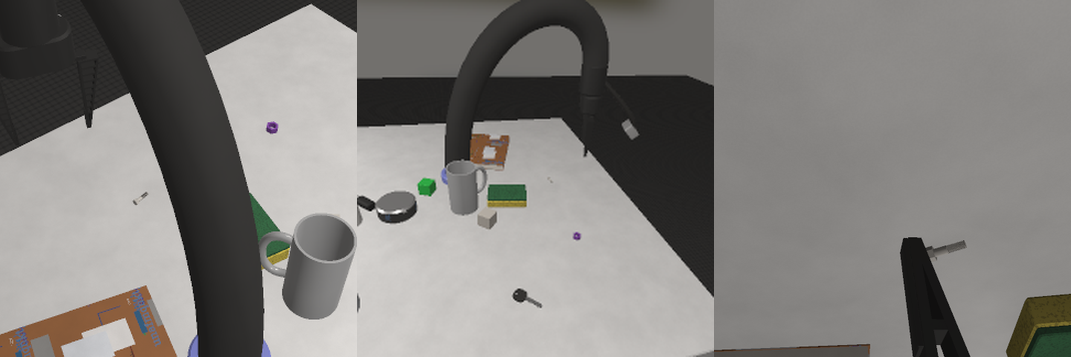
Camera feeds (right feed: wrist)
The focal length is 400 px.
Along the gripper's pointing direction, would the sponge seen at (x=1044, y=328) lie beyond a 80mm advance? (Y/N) N
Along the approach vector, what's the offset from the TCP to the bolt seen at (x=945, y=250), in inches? 2.3
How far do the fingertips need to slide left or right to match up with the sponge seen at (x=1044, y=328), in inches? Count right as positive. 6.4
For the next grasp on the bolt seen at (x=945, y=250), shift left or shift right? right
